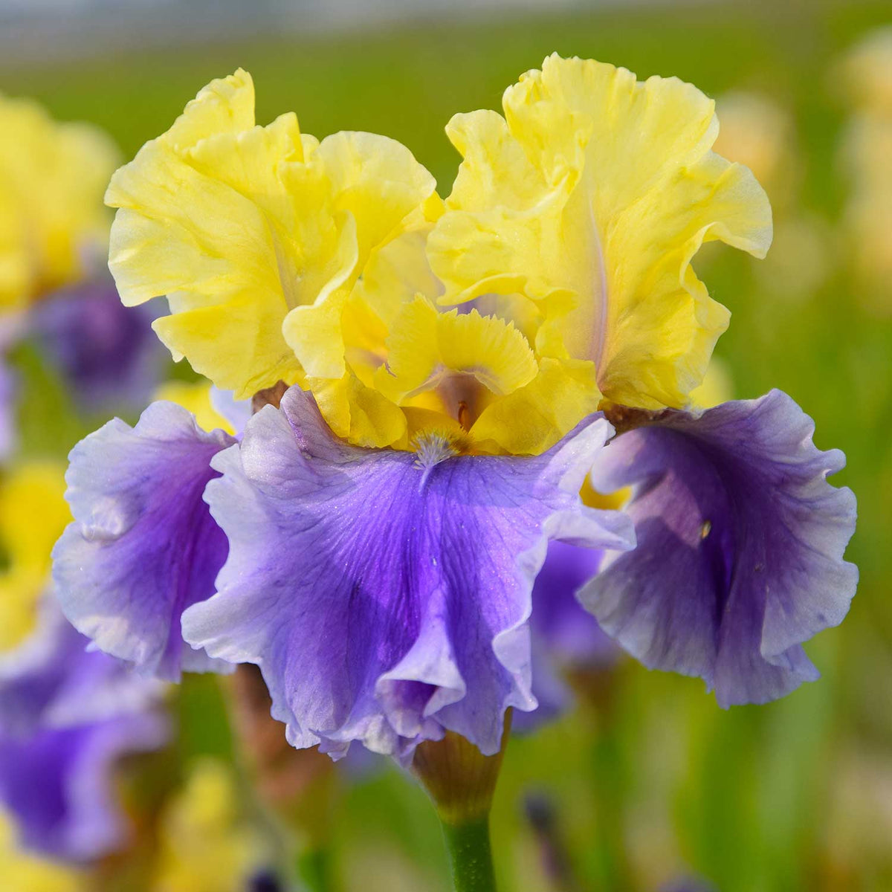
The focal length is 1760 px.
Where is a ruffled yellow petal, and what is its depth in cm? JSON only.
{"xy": [600, 219], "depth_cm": 32.2}
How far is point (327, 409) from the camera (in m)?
0.325
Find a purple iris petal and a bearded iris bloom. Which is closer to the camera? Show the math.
Purple iris petal: pixel (386, 576), depth ≈ 29.8 cm
Bearded iris bloom: pixel (446, 415), depth ≈ 34.5 cm
Comparison: 29.8 < 34.5
Closer to the camera: purple iris petal
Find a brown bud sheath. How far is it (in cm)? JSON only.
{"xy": [459, 776], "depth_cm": 31.8}
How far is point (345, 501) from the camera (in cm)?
30.6
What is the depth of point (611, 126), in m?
0.317
